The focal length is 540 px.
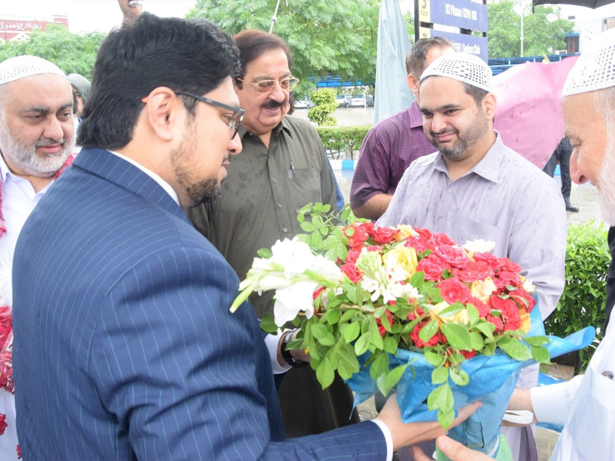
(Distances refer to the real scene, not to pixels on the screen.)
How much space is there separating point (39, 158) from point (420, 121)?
8.41 ft

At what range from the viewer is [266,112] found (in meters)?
3.19

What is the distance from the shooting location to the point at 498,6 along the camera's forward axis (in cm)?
6290

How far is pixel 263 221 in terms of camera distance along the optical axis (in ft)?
10.3

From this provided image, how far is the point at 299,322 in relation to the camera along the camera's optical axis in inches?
67.3

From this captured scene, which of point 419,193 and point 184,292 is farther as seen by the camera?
point 419,193

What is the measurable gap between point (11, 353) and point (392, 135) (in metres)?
2.82

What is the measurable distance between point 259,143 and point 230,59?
5.46 feet

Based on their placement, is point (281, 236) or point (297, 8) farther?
point (297, 8)

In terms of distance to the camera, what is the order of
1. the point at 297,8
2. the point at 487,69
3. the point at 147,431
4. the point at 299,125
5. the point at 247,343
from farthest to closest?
the point at 297,8 → the point at 299,125 → the point at 487,69 → the point at 247,343 → the point at 147,431

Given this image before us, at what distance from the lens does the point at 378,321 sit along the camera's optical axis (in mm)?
1471

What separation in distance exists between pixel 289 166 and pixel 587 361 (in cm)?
327

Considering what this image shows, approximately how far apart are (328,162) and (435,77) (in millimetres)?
1180

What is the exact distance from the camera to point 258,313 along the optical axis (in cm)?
303

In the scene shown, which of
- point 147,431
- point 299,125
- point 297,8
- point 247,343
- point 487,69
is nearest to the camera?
point 147,431

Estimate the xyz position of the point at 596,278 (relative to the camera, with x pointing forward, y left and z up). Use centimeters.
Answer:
(445, -238, -39)

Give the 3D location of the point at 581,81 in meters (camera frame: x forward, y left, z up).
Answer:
(1.58, -0.80, 0.44)

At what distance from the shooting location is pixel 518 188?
259 centimetres

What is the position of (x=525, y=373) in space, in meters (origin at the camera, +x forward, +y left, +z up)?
(2.56, -1.03, -0.68)

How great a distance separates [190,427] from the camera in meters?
1.22

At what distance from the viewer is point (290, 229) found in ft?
10.5

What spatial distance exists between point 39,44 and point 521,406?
90.0ft

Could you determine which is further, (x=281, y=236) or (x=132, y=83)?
(x=281, y=236)
